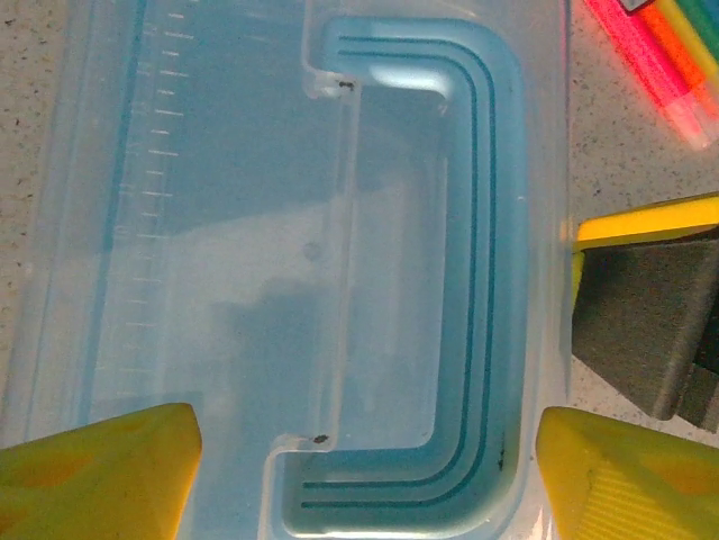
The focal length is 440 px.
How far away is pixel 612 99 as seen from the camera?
0.929ft

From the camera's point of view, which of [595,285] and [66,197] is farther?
[66,197]

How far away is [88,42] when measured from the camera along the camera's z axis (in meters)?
0.22

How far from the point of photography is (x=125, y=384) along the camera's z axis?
8.07 inches

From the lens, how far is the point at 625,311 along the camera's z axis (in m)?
0.13

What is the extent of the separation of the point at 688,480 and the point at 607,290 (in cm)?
7.8

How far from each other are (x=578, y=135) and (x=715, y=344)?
18.8 cm

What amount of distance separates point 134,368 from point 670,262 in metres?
0.22

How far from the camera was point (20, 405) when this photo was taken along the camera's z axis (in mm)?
200

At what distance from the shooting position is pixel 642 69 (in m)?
0.28

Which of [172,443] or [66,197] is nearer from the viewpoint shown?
[172,443]

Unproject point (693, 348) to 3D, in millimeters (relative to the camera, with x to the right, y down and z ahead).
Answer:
(96, 23, 124)

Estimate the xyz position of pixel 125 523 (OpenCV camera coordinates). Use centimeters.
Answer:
(-3.7, 4.0, 6.8)

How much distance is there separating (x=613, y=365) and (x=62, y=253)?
0.786ft

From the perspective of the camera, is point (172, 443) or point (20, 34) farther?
point (20, 34)

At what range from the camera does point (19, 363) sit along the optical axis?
202 mm

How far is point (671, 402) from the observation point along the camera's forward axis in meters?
0.13

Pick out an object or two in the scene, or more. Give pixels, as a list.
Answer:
- lid [225, 225]
